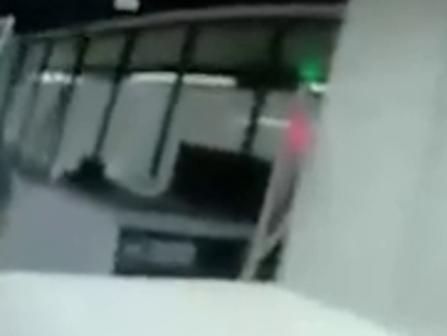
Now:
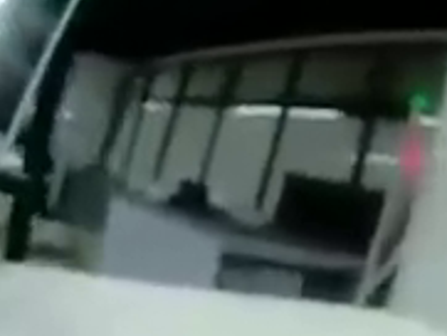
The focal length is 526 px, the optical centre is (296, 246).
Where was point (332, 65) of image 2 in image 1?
[228, 33]
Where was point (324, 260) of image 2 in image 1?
[216, 230]
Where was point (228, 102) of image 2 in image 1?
[124, 71]
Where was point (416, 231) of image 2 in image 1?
[302, 200]
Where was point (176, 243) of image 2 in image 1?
[79, 221]
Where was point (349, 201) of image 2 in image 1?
[240, 169]
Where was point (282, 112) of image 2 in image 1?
[177, 79]
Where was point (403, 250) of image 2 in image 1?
[290, 219]
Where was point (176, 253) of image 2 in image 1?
[79, 231]
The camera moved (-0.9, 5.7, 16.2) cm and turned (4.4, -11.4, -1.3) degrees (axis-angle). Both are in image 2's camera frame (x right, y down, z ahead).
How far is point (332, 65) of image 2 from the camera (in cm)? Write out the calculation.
Same point in image 1: (228, 33)
Lens distortion: too large to triangulate
Depth ≈ 438.9 cm
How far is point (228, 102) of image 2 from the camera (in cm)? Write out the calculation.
Same point in image 1: (124, 71)
Lens distortion: too large to triangulate
Depth ≈ 525.5 cm
